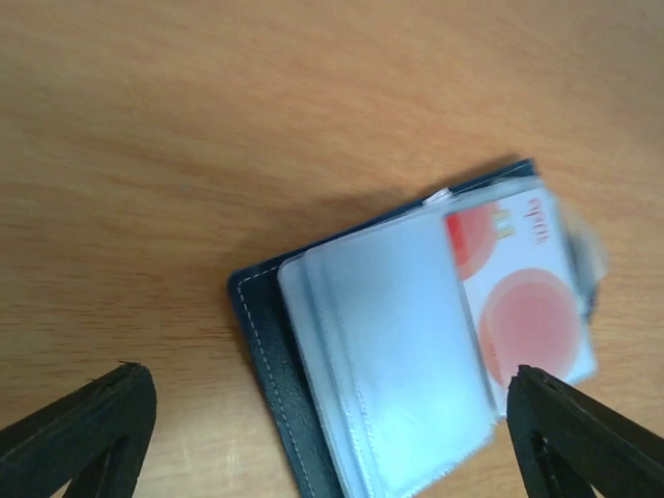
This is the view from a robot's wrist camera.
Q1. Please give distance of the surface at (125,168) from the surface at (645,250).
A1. About 30.1 cm apart.

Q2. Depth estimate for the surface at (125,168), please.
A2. Maybe 11.7 cm.

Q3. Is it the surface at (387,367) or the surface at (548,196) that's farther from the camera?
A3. The more distant is the surface at (548,196).

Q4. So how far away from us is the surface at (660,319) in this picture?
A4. It's 26.4 cm away.

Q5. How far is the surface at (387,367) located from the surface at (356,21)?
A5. Just about 13.2 cm.

